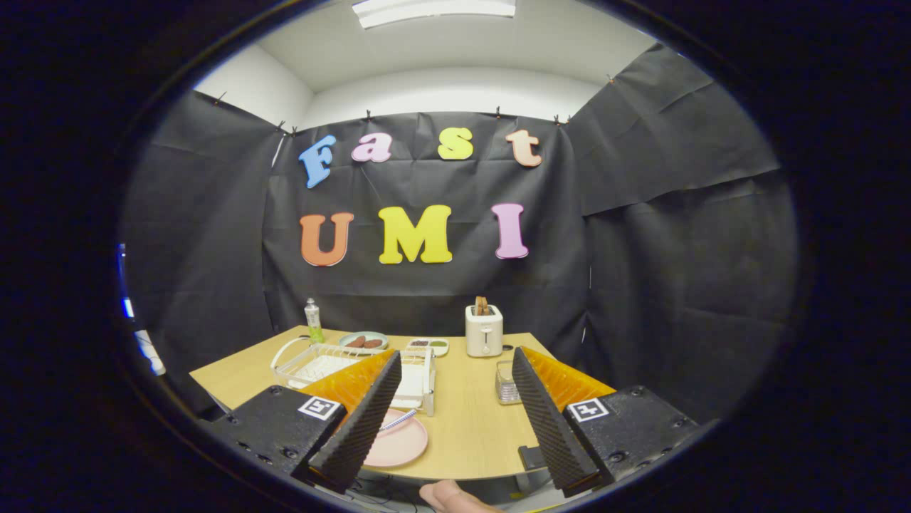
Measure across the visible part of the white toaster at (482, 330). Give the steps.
Real size ≈ 12.0 cm
Edges: (465, 331), (501, 330)
Size in pixels = √((501 - 465)² + (331 - 330)²) = 36 px
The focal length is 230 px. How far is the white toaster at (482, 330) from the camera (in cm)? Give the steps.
Distance from the camera = focal length × real size / size in pixels = 230 × 12.0 / 36 = 76.7 cm
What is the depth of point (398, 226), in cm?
104.3
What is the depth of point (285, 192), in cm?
94.1
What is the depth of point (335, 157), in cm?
100.3
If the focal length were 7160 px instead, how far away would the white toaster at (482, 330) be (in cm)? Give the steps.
Distance from the camera = focal length × real size / size in pixels = 7160 × 12.0 / 36 = 2386.7 cm
